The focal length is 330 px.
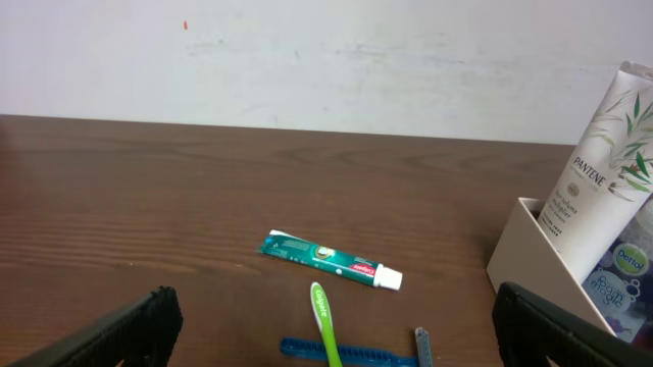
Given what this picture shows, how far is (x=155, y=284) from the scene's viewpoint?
0.973ft

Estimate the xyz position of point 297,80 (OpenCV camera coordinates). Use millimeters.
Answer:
(-53, -179, 566)

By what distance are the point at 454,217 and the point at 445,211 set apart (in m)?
0.014

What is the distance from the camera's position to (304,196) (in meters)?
0.434

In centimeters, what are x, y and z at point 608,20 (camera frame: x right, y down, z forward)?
(45.0, -26.3, 52.7)

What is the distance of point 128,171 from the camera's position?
1.482 feet

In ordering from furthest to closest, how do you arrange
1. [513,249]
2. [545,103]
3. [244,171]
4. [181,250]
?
[545,103], [244,171], [181,250], [513,249]

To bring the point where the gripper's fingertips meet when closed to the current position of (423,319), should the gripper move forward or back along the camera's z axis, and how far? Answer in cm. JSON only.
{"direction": "forward", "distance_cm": 19.1}

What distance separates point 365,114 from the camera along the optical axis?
23.70 inches

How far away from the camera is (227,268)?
1.047 ft

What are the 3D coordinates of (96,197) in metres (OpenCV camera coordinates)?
(-0.283, 0.015, 0.400)

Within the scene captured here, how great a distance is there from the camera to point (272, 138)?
1.888 feet

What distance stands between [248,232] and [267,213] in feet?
0.130

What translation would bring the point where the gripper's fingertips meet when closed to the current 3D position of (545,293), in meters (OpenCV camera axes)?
(0.160, 0.046, 0.146)

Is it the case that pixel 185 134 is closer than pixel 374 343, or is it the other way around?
pixel 374 343

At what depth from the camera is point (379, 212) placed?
1.361ft

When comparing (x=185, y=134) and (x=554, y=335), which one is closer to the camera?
(x=554, y=335)

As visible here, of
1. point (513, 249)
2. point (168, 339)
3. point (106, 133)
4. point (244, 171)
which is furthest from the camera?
point (106, 133)

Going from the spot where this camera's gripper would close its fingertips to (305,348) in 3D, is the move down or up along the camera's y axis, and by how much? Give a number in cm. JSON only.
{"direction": "down", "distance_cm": 9.1}

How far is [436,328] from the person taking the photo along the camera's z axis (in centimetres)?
28.0

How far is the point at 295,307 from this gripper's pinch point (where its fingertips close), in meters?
0.207

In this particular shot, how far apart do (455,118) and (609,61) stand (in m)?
0.268

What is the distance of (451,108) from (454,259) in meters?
0.342

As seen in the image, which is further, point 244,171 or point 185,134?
point 185,134

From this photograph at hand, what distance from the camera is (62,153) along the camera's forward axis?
1.580ft

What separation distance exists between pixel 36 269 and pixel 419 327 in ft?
1.133

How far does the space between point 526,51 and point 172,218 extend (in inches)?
23.61
